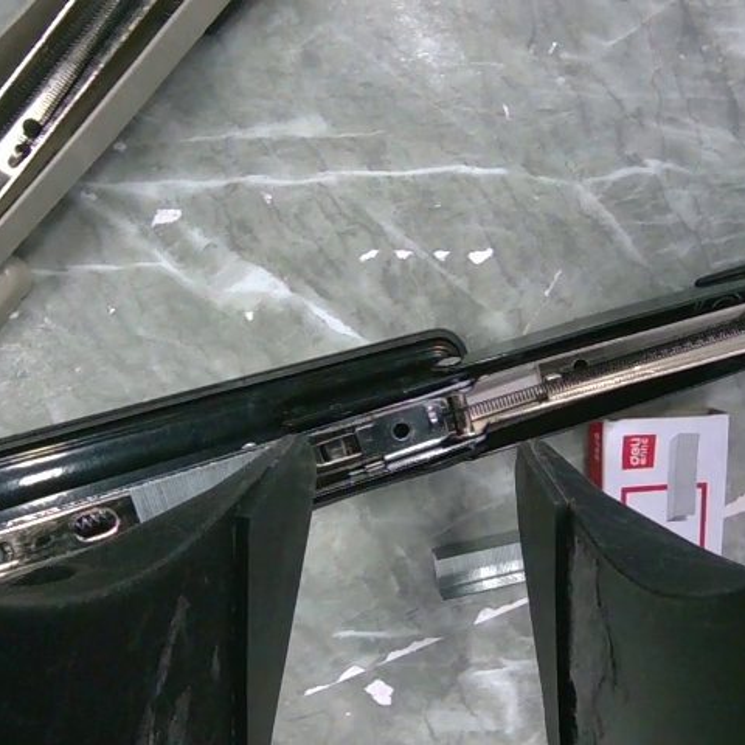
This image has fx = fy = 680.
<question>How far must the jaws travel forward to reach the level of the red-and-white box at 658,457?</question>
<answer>0.9in ahead.</answer>
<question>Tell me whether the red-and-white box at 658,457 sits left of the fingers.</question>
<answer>no</answer>
